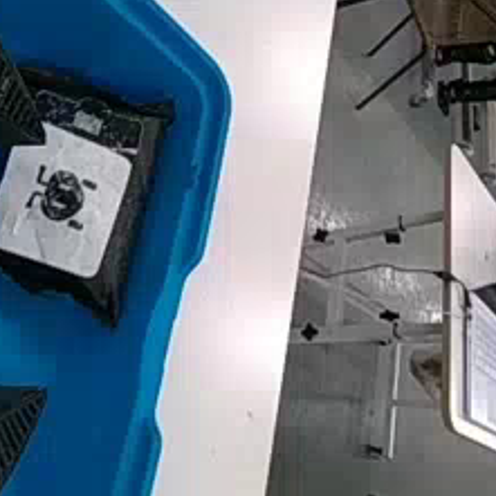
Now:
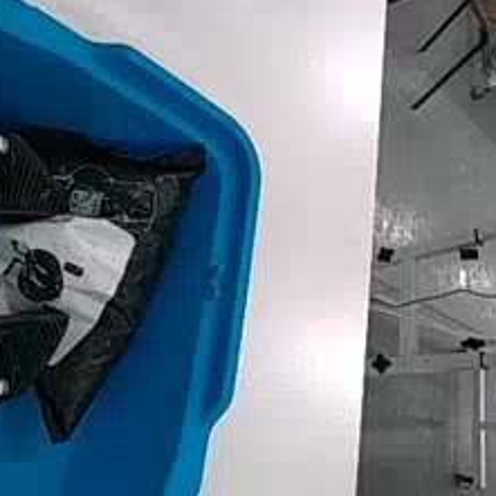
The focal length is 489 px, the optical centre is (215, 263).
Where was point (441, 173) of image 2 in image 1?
[376, 172]
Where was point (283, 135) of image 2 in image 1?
[244, 93]
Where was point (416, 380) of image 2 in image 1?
[339, 358]
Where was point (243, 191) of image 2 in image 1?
[217, 116]
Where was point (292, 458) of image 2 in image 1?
[235, 346]
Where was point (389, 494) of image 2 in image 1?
[307, 459]
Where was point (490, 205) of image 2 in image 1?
[417, 206]
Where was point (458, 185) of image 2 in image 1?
[391, 184]
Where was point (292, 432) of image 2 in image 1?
[236, 326]
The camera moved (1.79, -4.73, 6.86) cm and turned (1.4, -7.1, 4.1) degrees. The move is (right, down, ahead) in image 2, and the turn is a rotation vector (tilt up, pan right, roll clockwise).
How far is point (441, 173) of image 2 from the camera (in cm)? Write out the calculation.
Match in image 1: (376, 172)
Lens distortion: small
With the camera's turn undone = (376, 172) rotated by (-1.4, 7.1, -4.1) degrees = (438, 166)
Shift in y = 166 - 173 = -7 px, too small to triangulate
Depth by eye ≈ 207.8 cm
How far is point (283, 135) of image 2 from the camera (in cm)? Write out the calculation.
Match in image 1: (244, 93)
Lens distortion: small
With the camera's turn undone = (244, 93) rotated by (-1.4, 7.1, -4.1) degrees = (293, 100)
Shift in y = 100 - 135 = -35 px
Pixels from centre = 100 - 263 = -163 px
Depth = (focal length * move down - pixels from centre * move ahead) / shift = (489 * (-4.73) - (-163) * 6.86) / (-35) = (-2312.97 - (-1118.18)) / (-35) = -1194.79 / (-35) = 34.1 cm
